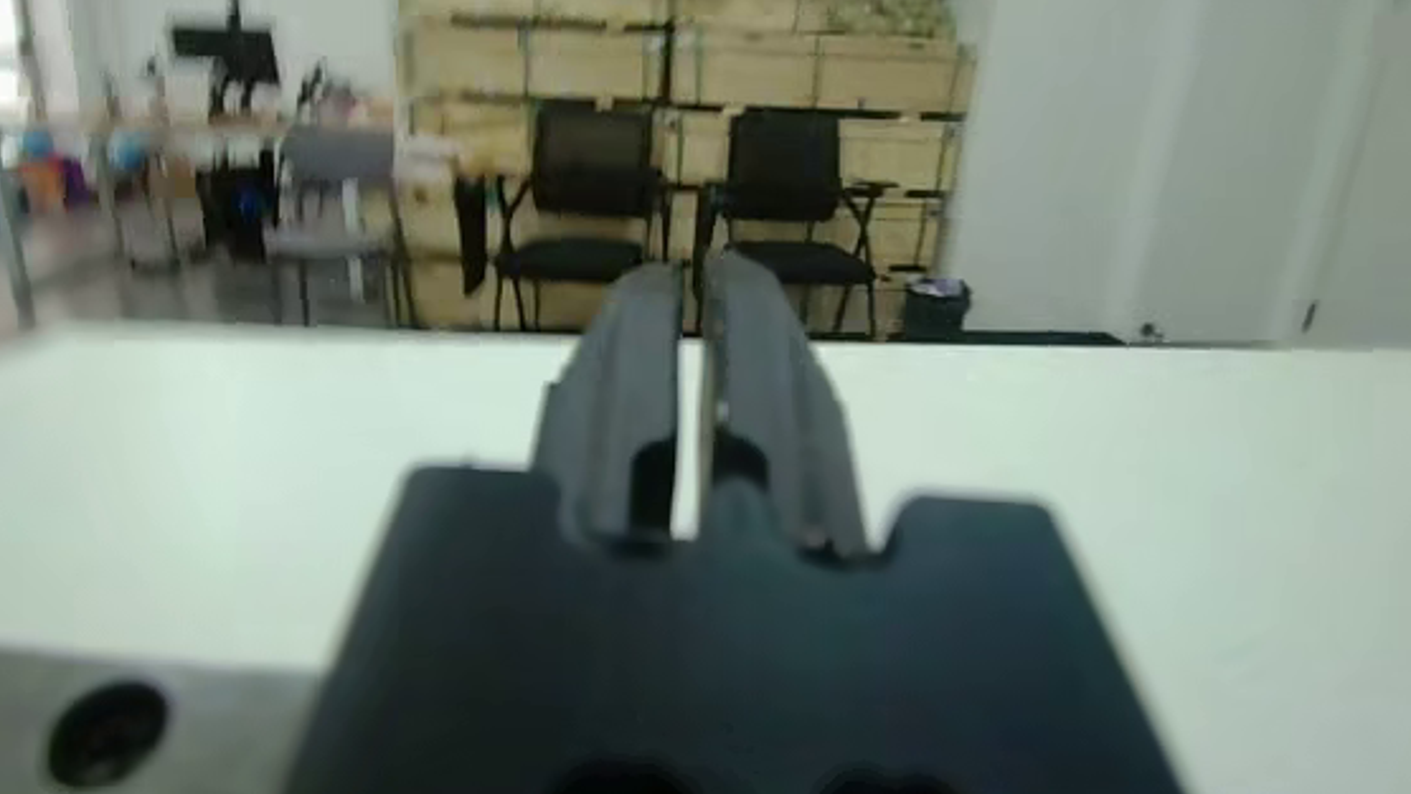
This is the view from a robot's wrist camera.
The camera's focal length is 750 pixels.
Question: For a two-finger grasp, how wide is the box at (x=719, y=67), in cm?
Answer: about 25.4 centimetres

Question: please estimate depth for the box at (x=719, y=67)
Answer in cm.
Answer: about 281.4 centimetres

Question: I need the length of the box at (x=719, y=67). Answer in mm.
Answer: about 530 millimetres

